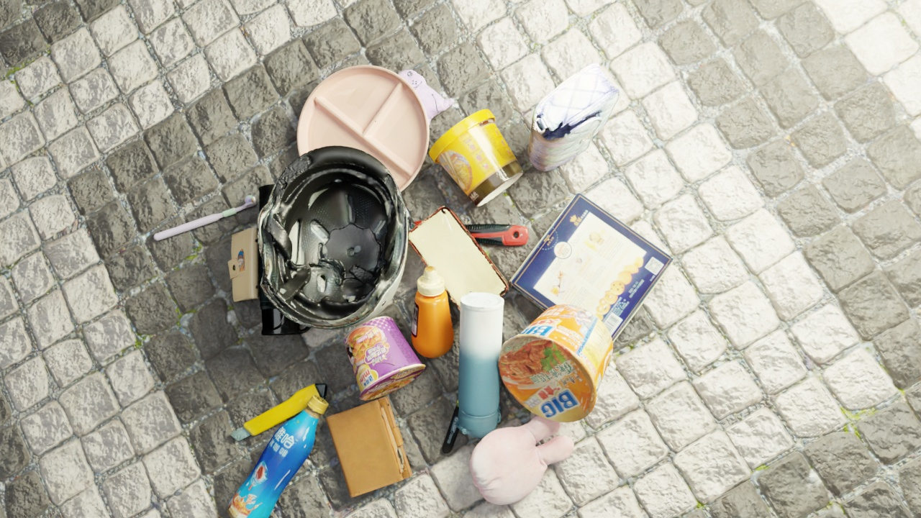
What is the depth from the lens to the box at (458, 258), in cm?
102.9
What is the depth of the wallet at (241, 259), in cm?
108.6
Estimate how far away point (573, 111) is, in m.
0.950
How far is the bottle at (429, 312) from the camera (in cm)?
100.6
